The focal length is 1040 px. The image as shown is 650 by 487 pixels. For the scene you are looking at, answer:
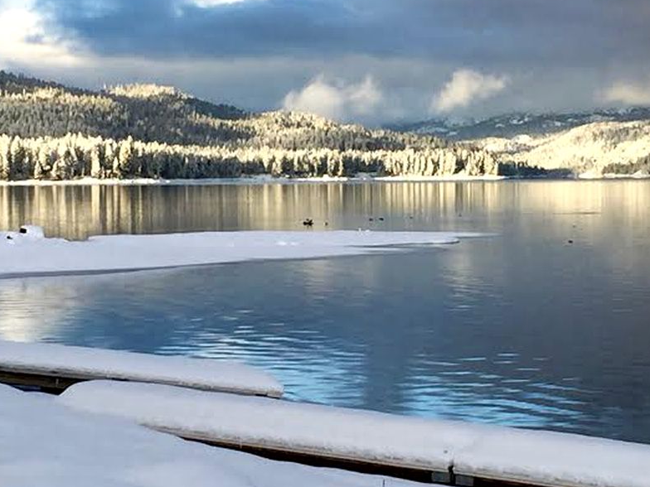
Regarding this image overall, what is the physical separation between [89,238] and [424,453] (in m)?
61.3

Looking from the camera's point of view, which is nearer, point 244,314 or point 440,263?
point 244,314

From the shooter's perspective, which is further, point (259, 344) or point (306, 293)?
point (306, 293)

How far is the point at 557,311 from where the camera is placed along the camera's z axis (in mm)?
40842

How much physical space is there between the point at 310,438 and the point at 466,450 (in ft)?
6.11

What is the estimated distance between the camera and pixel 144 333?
34.1 m

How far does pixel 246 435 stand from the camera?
13.0 metres

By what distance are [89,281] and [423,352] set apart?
21.7 metres

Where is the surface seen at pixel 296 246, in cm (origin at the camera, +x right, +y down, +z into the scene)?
(-184, 19, 6691)

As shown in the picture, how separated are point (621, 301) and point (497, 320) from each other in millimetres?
8019

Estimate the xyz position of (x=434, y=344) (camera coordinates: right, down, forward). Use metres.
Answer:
(3.41, 3.17, 32.91)

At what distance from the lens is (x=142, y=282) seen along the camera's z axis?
48.2 m

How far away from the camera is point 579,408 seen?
24657 millimetres

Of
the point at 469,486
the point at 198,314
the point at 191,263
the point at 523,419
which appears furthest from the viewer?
the point at 191,263

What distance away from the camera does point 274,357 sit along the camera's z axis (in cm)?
3042

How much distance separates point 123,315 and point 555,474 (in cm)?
2810

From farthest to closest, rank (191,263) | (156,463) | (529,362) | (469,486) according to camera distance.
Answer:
1. (191,263)
2. (529,362)
3. (469,486)
4. (156,463)

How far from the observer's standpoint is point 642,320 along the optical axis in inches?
1531

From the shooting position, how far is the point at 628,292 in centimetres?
4682

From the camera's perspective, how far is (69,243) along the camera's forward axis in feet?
200

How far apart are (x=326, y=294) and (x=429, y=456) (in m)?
32.4

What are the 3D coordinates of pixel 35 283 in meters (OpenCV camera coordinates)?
(-13.19, 1.84, 46.87)
